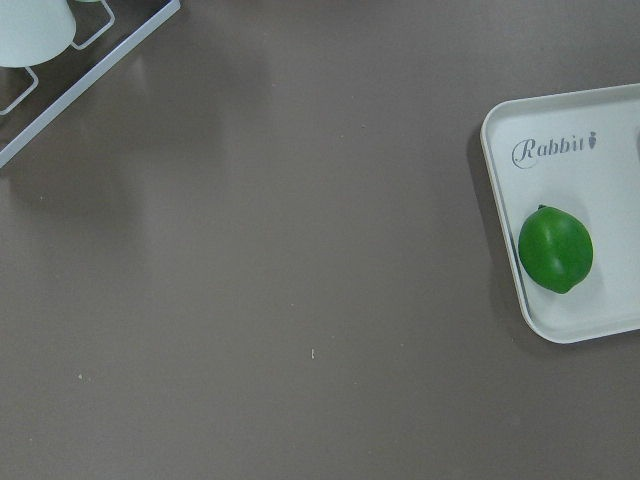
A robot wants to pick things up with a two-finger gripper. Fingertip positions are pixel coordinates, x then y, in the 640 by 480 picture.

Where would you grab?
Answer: [[527, 201], [561, 300]]

